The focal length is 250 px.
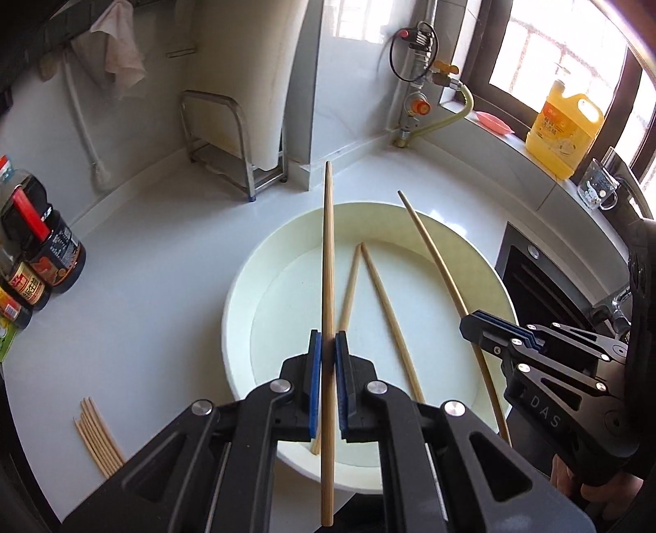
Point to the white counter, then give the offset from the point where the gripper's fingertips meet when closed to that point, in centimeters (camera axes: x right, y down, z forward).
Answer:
(172, 263), offset (-21.7, -5.2, 17.4)

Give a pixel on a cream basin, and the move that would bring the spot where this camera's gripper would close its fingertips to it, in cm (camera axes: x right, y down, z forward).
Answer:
[242, 287], offset (-7.6, -2.4, 8.7)

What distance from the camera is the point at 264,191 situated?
1.303 ft

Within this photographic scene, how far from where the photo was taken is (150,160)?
36.3 cm

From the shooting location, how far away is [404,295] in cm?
28.2

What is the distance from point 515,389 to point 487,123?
0.563m

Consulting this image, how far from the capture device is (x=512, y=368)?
99 mm

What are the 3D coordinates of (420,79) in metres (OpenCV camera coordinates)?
(0.190, -0.398, 0.369)

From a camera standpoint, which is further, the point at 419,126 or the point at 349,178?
the point at 419,126

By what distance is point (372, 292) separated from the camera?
0.918ft

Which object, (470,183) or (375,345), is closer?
(375,345)

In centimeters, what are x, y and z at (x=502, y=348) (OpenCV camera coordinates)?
(10.5, 4.4, 11.9)

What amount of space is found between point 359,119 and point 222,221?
12.07 inches

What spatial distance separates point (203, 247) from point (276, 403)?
311 millimetres

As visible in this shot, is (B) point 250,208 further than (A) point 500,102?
No

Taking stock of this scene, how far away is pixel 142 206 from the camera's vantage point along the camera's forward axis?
0.362 metres

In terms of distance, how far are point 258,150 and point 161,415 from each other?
13.58 inches

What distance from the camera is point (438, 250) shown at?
297mm

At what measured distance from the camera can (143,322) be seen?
0.830 ft
